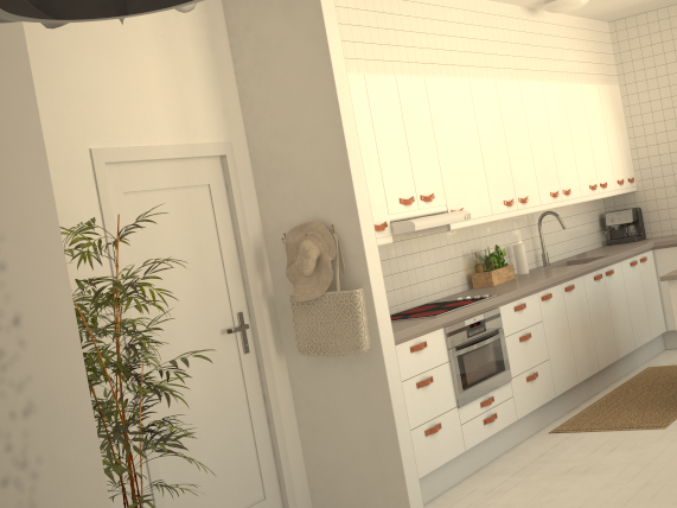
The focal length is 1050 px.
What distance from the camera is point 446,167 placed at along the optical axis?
6526 mm

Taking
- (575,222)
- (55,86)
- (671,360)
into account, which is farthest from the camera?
(575,222)

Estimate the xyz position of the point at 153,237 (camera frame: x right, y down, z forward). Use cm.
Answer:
(-86, -7, 490)

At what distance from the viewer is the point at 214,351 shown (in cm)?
514

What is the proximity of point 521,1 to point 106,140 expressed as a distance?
4.00 m

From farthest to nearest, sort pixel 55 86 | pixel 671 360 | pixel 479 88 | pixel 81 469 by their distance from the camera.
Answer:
pixel 671 360, pixel 479 88, pixel 55 86, pixel 81 469

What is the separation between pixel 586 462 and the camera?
18.9ft

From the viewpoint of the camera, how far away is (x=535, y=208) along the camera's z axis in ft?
24.7

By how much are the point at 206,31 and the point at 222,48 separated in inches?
5.0

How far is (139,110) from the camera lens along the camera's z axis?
4886 millimetres

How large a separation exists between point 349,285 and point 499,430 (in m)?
1.56

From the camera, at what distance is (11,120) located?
83.4 inches

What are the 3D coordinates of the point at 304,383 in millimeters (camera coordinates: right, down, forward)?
(-178, 674, 5472)

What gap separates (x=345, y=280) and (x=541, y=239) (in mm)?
3308

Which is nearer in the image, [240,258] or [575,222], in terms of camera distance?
[240,258]

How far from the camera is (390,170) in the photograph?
5.98m

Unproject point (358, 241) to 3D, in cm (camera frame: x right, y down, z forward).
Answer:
(10, -6, 517)

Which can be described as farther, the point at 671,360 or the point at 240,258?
the point at 671,360

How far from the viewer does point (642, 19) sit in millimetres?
9181

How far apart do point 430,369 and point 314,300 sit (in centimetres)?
81

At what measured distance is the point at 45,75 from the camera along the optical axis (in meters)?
4.46

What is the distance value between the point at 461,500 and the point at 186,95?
2.50m

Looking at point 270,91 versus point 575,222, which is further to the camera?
point 575,222
